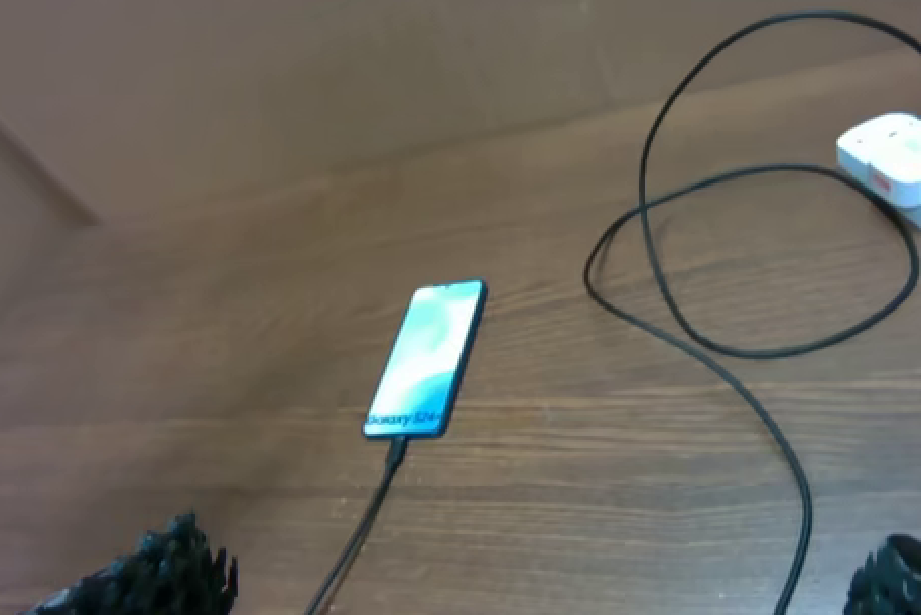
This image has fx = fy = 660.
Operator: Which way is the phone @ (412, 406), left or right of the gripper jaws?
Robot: Left.
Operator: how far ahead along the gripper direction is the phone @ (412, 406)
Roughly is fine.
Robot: Roughly 38 cm.
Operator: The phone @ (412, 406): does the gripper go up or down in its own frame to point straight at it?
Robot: Down.
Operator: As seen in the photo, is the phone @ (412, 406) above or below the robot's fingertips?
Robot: Above.
